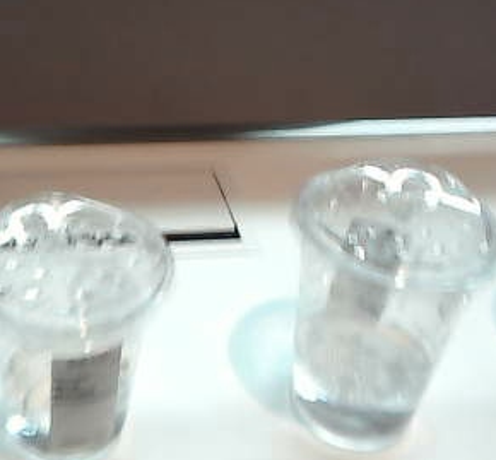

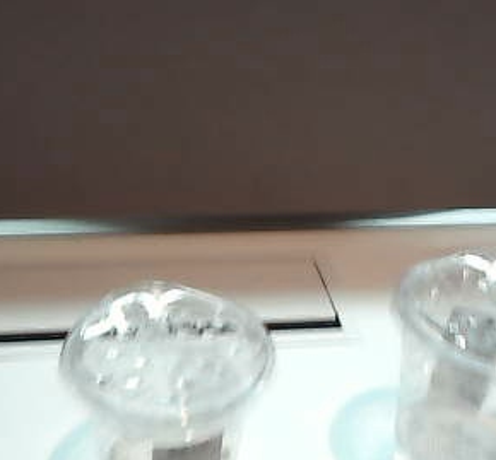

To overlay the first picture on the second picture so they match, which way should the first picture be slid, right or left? Right
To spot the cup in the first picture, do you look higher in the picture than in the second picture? Yes
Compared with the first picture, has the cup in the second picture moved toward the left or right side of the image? Right
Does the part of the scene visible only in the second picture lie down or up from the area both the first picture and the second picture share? Up
